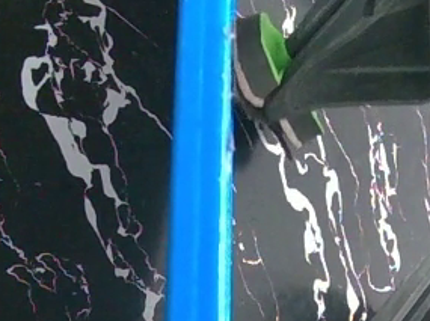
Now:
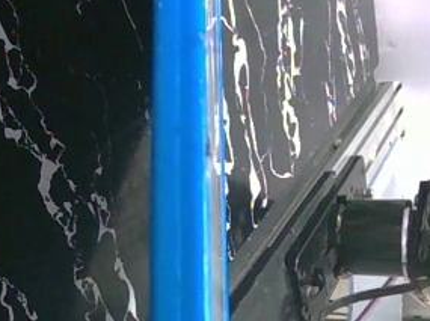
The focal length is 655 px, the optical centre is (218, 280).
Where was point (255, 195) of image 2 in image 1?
[353, 309]
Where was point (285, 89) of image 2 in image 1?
[381, 209]
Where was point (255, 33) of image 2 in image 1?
[346, 163]
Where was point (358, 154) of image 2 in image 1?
out of view
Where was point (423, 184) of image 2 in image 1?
out of view
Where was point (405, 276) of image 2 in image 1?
out of view
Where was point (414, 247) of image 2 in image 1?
out of view
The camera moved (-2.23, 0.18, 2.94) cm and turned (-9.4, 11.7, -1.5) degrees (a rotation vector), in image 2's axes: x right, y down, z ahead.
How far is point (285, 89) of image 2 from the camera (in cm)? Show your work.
Match in image 1: (381, 209)
Lens distortion: small
Without the rotation = (381, 209) rotated by (9.4, -11.7, 1.5) degrees = (250, 103)
Parallax in x = 250 − 285 = -35 px
Pixels from centre = 250 − 218 = 32 px
Depth = (focal length × move right − pixels from centre × move ahead) / parallax = (655 × (-2.23) − 32 × 2.94) / (-35) = (-1460.65 − 94.08) / (-35) = -1554.73 / (-35) = 44.4 cm
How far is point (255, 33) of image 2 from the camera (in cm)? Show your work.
Match in image 1: (346, 163)
Lens distortion: small
Without the rotation = (346, 163) rotated by (9.4, -11.7, 1.5) degrees = (217, 53)
Parallax in x = 217 − 255 = -38 px
Pixels from centre = 217 − 218 = -1 px
Depth = (focal length × move right − pixels from centre × move ahead) / parallax = (655 × (-2.23) − (-1) × 2.94) / (-38) = (-1460.65 − (-2.94)) / (-38) = -1457.71 / (-38) = 38.4 cm
